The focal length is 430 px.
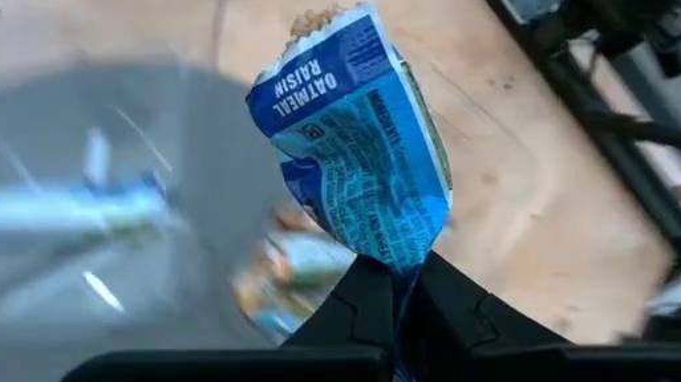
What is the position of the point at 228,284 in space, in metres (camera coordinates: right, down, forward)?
(-0.085, 0.071, 0.333)

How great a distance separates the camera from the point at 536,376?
4.0cm

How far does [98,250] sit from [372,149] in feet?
0.933

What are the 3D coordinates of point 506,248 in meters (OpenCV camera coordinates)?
(0.182, 0.063, 0.470)

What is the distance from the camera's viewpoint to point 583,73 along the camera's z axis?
0.615m

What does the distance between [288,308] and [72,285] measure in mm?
151

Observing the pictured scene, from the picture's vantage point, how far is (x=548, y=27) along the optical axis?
1.888 ft

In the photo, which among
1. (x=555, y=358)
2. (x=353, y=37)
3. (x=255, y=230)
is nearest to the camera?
(x=555, y=358)

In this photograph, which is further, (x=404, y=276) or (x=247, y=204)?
(x=247, y=204)

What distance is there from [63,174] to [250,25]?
0.712 ft

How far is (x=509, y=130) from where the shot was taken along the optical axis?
0.534 metres

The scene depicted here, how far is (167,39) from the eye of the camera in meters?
0.379

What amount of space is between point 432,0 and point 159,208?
43.1 cm

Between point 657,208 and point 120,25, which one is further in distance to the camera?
point 657,208

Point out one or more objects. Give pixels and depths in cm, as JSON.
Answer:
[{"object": "blue granola bar", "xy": [353, 134], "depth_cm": 8.5}]

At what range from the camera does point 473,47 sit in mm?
556

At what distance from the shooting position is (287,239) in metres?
0.362

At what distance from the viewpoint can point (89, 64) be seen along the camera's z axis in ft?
1.121
